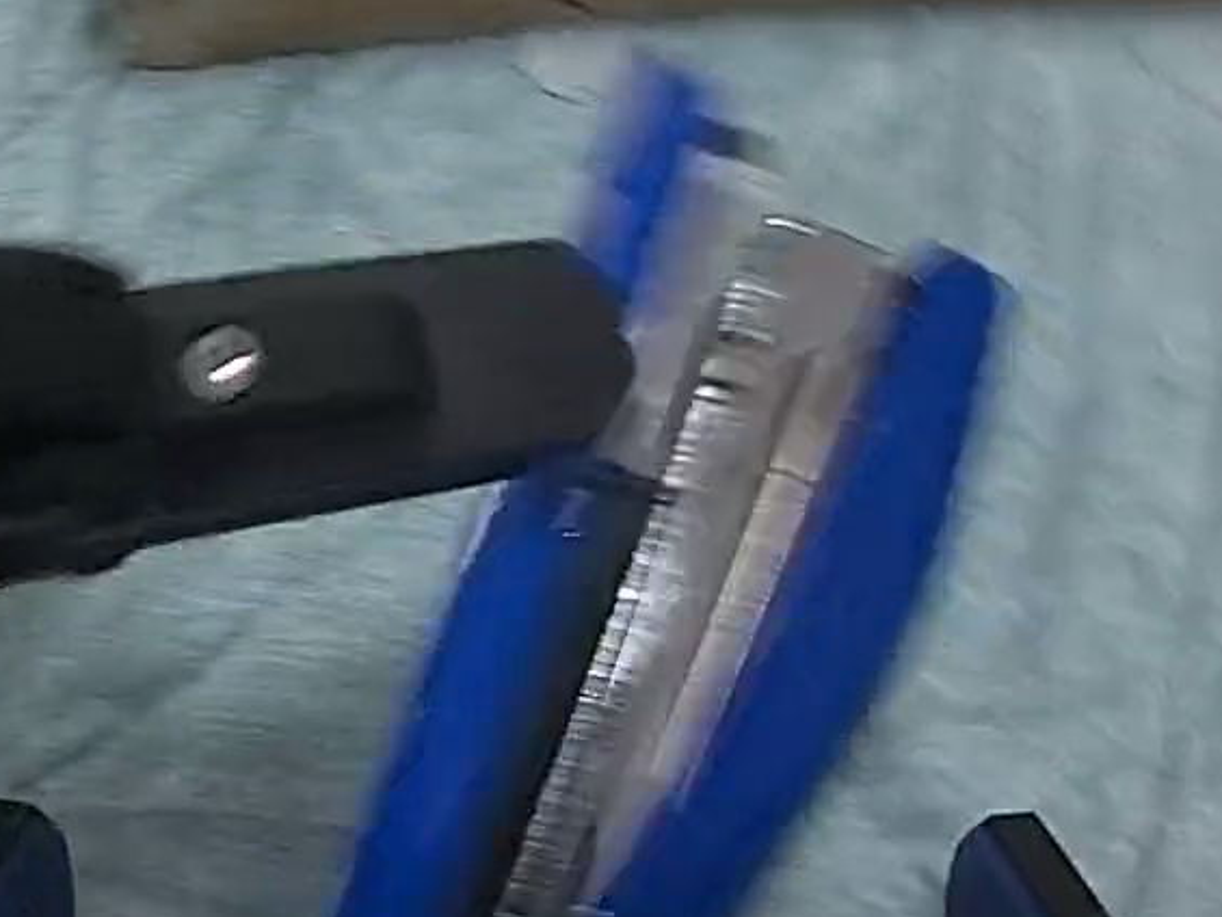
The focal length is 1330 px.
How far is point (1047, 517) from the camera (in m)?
0.16
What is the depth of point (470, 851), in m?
0.13
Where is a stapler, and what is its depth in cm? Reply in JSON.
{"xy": [680, 613], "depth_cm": 13.3}
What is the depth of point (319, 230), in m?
0.25
